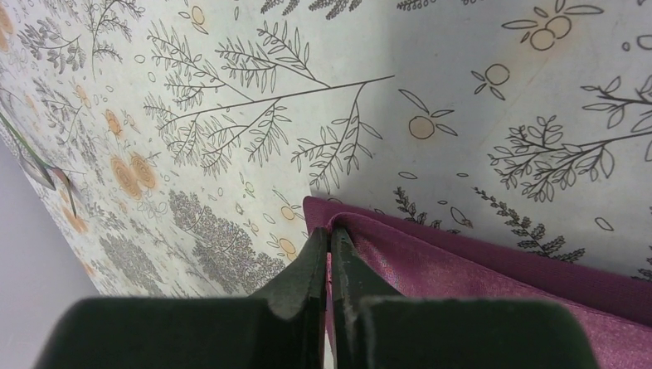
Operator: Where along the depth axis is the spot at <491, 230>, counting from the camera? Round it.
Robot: 12 cm
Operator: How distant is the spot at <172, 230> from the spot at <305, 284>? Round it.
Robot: 23 cm
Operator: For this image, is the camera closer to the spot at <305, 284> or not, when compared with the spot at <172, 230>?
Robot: Yes
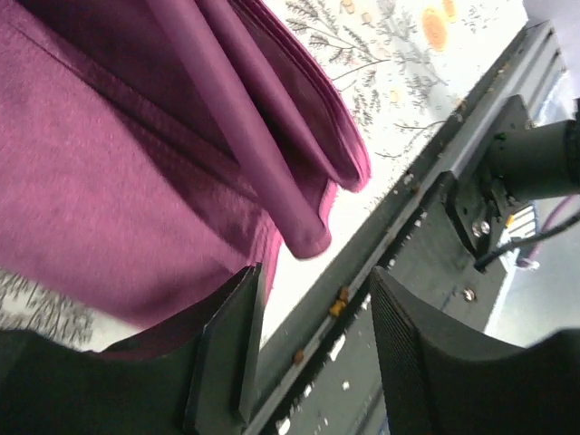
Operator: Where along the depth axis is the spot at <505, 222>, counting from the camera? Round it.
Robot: 33 cm
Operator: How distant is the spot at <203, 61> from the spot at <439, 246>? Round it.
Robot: 22 cm
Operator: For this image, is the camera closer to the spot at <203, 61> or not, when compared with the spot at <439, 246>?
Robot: Yes
